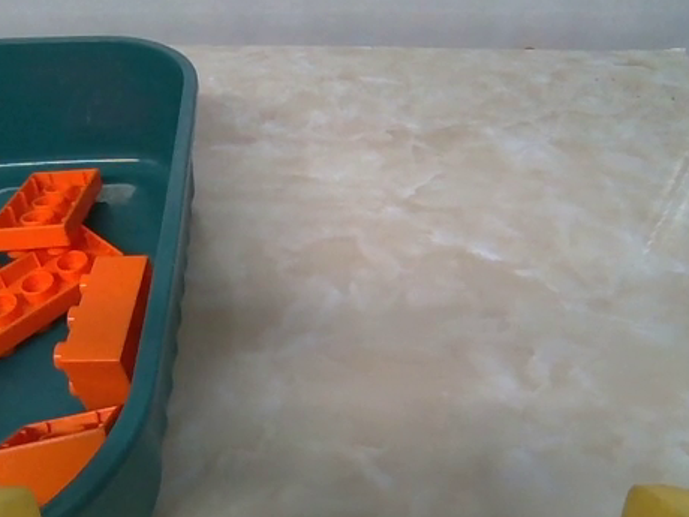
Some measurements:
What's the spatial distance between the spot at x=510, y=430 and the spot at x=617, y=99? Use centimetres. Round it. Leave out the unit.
27
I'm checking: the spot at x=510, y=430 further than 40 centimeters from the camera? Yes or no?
No
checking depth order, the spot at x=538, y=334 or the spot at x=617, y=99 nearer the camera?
spot at x=538, y=334
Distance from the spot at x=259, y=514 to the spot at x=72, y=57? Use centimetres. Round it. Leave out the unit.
22
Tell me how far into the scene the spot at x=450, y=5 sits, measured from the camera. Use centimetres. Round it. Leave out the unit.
42
